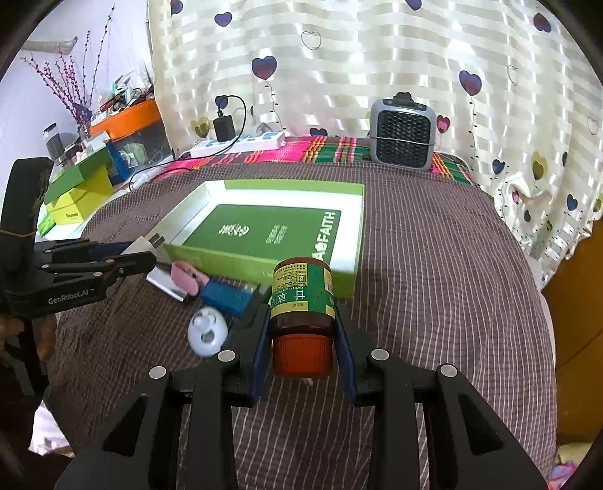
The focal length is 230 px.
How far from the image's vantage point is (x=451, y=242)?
24.0 centimetres

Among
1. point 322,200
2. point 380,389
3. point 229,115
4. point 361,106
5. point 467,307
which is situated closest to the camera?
point 380,389

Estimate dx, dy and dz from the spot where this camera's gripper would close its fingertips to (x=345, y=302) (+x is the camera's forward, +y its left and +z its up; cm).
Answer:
(6.8, -3.8, -0.7)

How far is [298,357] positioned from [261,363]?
0.017 m

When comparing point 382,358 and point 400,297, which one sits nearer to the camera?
point 382,358

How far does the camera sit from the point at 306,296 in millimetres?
105

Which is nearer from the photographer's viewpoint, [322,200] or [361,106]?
[322,200]

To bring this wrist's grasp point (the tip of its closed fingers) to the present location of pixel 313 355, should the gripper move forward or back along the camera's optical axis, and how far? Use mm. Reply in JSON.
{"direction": "back", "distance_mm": 37}

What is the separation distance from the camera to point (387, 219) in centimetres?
27.6

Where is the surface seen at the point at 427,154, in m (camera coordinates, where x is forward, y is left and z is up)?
(0.331, -0.221, 0.171)

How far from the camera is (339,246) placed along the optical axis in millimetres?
245

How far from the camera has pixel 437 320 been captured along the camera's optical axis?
0.170m

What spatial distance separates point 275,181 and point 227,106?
436mm

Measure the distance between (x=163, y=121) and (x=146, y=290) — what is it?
53.8 centimetres

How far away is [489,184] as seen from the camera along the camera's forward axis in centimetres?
44.1

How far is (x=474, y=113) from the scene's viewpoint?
353 millimetres

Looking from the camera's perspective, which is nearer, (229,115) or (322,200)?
(322,200)

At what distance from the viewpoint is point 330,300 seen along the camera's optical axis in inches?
4.30

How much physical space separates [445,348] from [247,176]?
0.394 m

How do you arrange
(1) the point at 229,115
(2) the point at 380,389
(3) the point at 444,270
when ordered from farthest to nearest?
1. (1) the point at 229,115
2. (3) the point at 444,270
3. (2) the point at 380,389

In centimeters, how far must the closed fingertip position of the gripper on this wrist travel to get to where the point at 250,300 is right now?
7.5

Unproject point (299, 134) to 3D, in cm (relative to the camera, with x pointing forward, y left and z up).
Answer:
(56.5, 0.2, 31.7)

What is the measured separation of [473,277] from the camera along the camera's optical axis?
0.645 ft

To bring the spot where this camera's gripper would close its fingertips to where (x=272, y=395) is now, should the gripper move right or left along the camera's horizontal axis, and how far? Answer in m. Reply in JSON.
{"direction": "left", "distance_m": 0.021}

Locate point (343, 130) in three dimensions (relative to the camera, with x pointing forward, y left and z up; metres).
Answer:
(0.526, -0.111, 0.313)

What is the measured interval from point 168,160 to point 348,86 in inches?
21.88

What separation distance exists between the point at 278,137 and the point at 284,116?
91 mm
